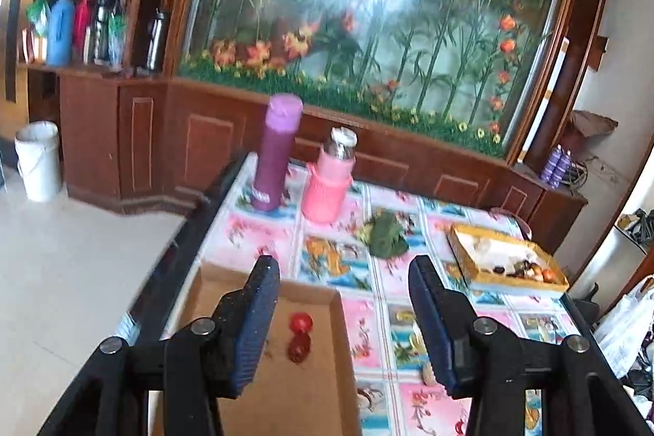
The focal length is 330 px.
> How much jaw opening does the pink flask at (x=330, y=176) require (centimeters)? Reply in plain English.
From the image, the width of the pink flask at (x=330, y=176) is estimated at 8.2 centimeters.
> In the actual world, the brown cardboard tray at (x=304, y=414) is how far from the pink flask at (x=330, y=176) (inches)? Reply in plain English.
From the brown cardboard tray at (x=304, y=414) to the pink flask at (x=330, y=176) it is 16.2 inches.
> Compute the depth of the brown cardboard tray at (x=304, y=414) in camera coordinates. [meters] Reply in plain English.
The depth of the brown cardboard tray at (x=304, y=414) is 0.294 meters.
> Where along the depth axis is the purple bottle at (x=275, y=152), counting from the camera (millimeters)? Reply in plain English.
Measured from the camera, the purple bottle at (x=275, y=152) is 583 millimeters away.
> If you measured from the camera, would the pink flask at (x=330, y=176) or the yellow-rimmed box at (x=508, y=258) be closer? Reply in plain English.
Comparing the pink flask at (x=330, y=176) with the yellow-rimmed box at (x=508, y=258), the nearer to the camera is the pink flask.
